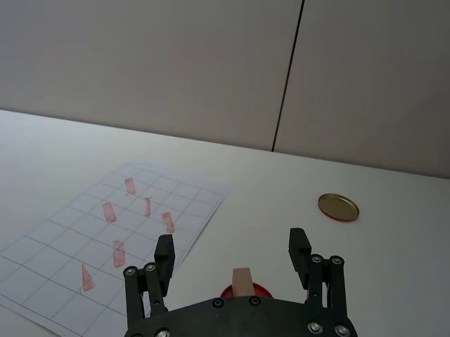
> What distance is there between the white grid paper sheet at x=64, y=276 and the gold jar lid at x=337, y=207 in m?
0.398 m.
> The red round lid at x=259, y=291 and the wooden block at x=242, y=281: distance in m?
0.040 m.
